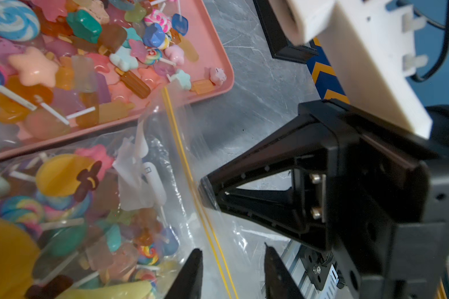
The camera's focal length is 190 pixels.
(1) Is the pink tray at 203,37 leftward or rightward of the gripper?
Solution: left
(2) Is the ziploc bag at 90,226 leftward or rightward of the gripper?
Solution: left
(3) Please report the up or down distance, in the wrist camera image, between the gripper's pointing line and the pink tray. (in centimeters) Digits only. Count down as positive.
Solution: -9.6
